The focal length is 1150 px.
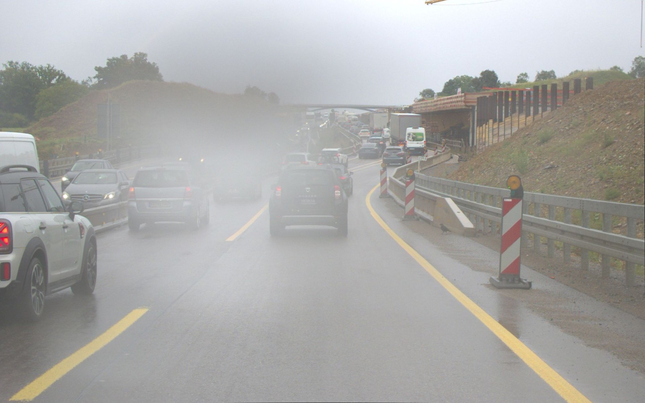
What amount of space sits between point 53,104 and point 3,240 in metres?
1.35

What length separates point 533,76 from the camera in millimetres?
15304

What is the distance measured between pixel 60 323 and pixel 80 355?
39 centimetres

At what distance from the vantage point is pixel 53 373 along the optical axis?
29.2 feet

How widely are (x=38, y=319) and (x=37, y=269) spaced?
18.1 inches

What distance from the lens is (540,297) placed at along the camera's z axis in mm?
15269

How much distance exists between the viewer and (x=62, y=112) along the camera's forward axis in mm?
10772

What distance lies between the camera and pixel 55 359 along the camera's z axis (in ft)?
34.6

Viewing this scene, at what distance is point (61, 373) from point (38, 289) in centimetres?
205

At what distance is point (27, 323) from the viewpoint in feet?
35.1

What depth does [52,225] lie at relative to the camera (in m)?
10.6

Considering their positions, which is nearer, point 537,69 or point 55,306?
point 55,306

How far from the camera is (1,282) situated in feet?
35.0

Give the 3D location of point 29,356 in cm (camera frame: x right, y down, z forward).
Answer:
(-262, 143, 1036)

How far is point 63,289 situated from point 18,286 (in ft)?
1.36

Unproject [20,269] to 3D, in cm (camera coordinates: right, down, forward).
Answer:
(-279, 67, 1073)

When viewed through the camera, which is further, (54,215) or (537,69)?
(537,69)

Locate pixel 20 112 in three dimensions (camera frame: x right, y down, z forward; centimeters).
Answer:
(-280, -79, 1073)

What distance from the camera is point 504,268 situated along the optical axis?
15408 mm

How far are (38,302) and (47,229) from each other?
4.74 ft
